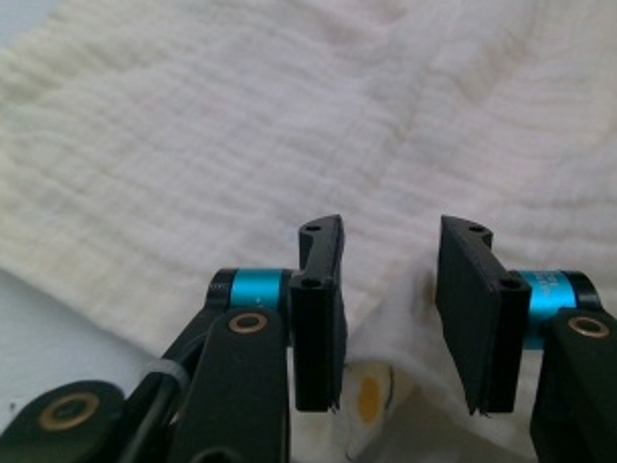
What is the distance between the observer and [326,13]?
193 millimetres

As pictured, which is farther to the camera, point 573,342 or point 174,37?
point 174,37

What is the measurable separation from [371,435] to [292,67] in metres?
0.140

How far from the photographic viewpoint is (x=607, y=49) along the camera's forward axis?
0.571 ft

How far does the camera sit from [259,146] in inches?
6.25

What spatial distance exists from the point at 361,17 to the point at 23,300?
166 millimetres

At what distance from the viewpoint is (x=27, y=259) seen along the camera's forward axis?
0.141m

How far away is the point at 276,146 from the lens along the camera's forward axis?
0.158 meters

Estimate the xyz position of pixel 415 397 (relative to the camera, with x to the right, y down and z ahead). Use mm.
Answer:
(24, 37, 96)

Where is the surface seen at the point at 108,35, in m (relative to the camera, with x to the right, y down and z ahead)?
(-0.083, -0.082, 0.190)

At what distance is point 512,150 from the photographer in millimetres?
152

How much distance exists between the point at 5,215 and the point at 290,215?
3.60 inches

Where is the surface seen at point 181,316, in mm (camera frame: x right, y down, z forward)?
(-36, 25, 130)

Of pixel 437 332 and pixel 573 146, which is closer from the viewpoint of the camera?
pixel 437 332

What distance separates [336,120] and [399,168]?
31 mm

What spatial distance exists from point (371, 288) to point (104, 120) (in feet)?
0.391

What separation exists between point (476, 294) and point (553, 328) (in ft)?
0.050

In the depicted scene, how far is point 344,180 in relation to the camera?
150 mm

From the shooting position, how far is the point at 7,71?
0.181 m

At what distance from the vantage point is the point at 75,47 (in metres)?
0.187

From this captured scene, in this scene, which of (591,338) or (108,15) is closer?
(591,338)

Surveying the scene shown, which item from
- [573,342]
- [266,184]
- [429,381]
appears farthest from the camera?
[266,184]

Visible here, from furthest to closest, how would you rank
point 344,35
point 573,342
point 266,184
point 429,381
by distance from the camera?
point 344,35, point 266,184, point 429,381, point 573,342
